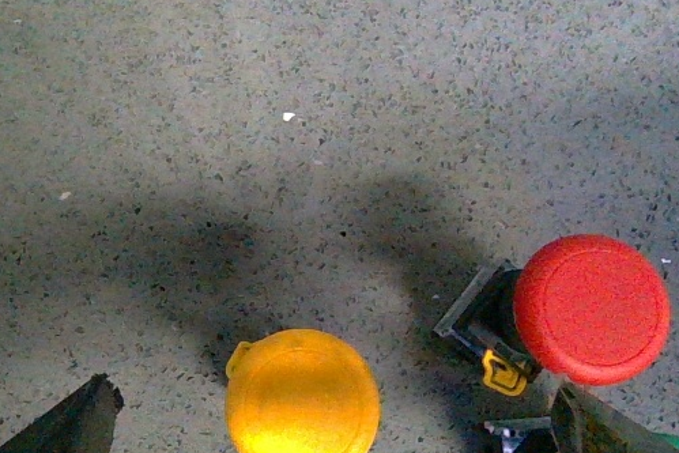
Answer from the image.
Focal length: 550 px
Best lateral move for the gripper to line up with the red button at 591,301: right.
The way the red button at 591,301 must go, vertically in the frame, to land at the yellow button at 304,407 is down.
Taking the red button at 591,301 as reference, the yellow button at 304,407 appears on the left side in the photo.
